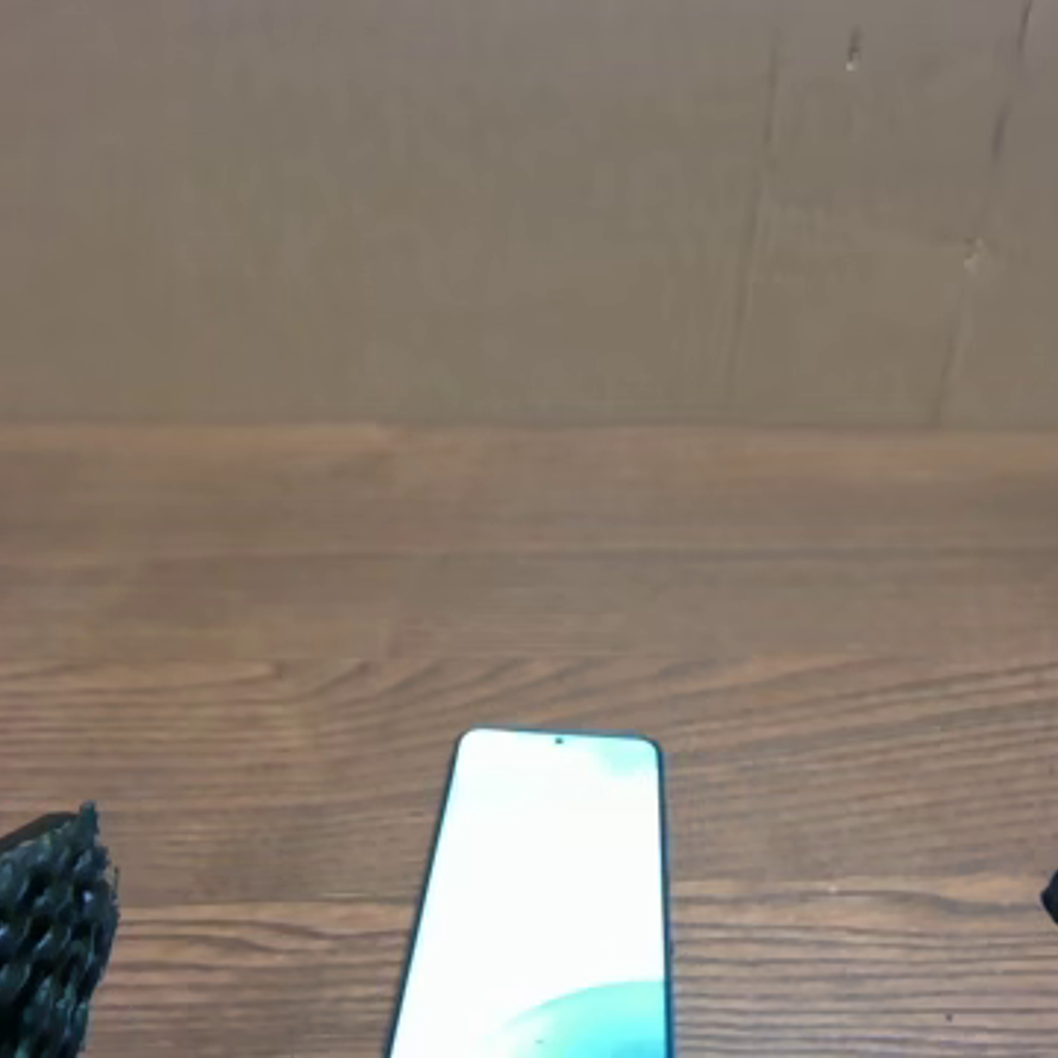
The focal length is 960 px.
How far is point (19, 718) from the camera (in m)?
0.359
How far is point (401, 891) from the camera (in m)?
0.297
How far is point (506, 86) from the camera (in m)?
0.531
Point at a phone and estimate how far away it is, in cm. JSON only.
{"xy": [536, 980], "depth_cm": 26.5}
